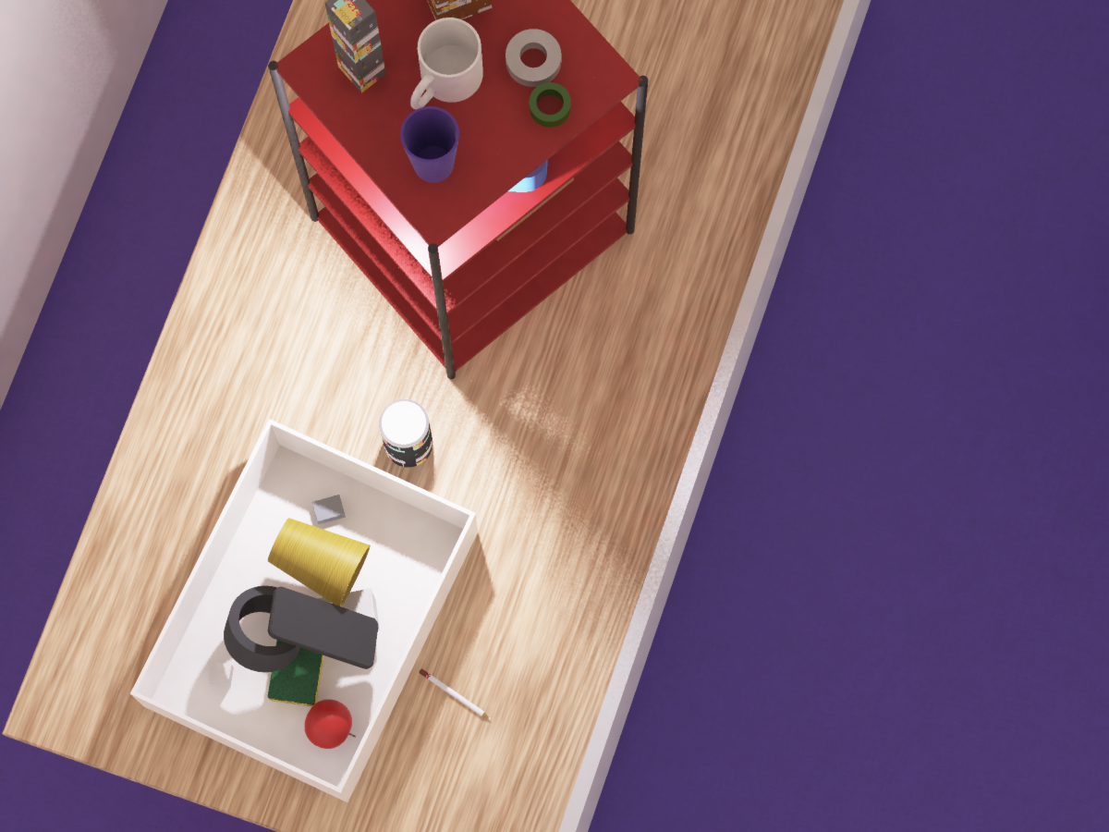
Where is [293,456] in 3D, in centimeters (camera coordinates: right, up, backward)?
(-35.4, -5.4, -362.9)

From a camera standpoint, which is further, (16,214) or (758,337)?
(758,337)

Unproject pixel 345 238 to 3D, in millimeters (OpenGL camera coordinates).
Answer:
(-289, 245, -3697)

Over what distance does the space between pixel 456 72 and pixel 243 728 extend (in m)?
0.95

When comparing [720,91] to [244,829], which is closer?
[720,91]

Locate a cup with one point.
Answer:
(431, 142)

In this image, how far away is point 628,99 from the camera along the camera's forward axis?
12.328 ft

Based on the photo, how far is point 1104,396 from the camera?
14.084 feet

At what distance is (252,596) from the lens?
3.50 metres

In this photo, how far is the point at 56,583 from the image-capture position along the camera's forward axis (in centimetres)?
421.9

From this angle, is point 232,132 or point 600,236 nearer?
point 600,236

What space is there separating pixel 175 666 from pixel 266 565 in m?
0.18

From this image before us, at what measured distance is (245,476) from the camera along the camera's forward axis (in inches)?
138.10

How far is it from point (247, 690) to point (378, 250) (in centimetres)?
60.8

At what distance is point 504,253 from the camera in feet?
11.15

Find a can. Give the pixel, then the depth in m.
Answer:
(406, 433), 3.515 m

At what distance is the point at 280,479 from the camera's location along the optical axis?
3.62 meters

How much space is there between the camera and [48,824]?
13.541ft

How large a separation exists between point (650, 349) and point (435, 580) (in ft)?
1.42
